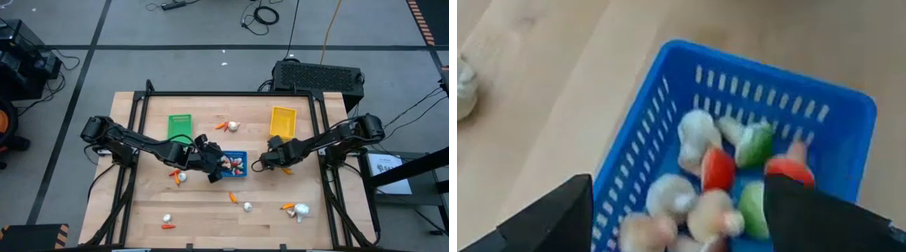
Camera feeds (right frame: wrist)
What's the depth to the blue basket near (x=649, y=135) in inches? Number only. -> 9.4
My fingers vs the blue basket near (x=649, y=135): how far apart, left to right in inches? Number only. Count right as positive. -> -0.2
